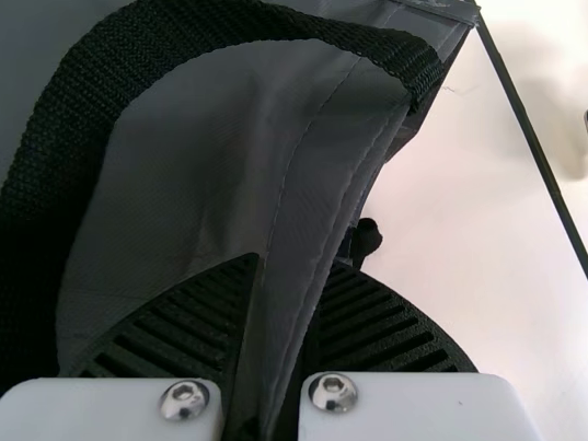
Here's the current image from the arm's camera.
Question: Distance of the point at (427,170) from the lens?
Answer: The point at (427,170) sits about 40 centimeters away.

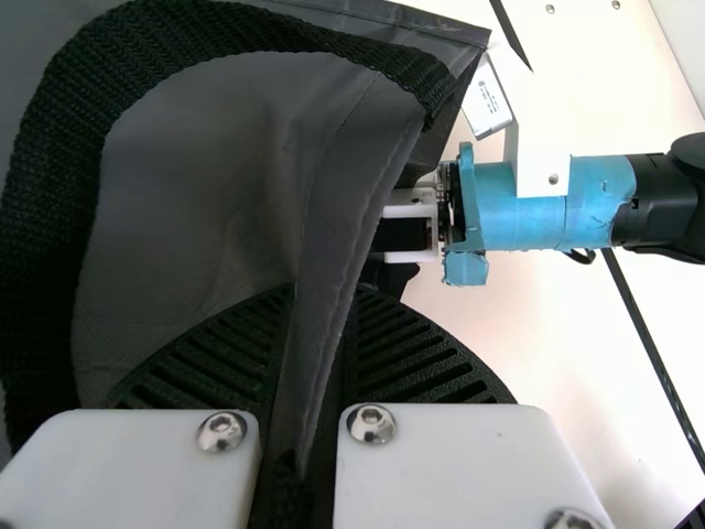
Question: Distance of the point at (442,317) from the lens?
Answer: The point at (442,317) sits about 37 centimeters away.

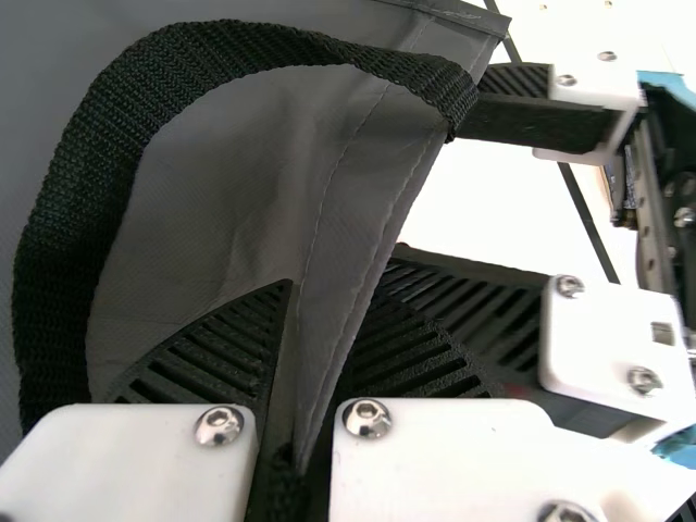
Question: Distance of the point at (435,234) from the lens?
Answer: The point at (435,234) sits about 39 centimeters away.

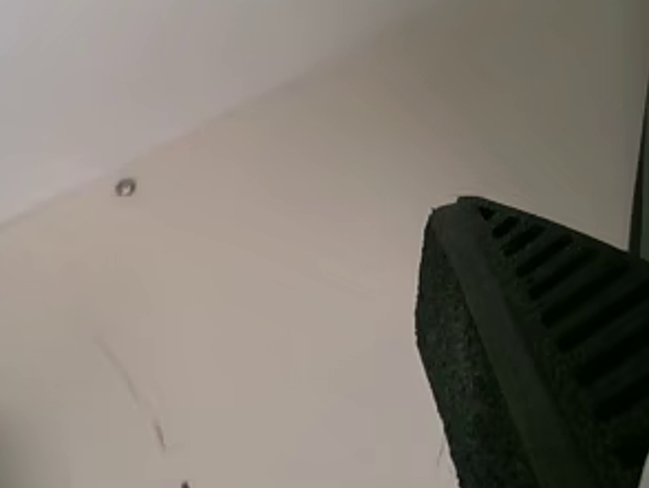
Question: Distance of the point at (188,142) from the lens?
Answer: The point at (188,142) sits about 60 centimeters away.

